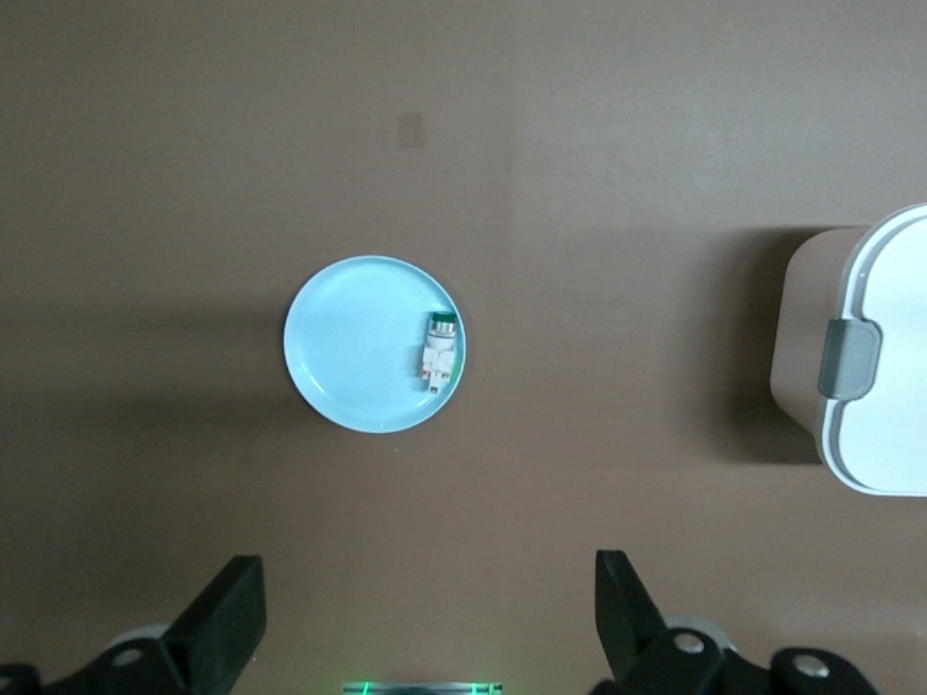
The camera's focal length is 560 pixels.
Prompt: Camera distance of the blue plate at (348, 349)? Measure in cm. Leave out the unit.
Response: 58.6

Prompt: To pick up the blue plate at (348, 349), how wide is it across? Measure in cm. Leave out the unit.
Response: 18.7

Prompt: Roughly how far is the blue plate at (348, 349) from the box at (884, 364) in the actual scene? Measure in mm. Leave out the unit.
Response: 477

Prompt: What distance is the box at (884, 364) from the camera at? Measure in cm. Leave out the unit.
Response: 43.9

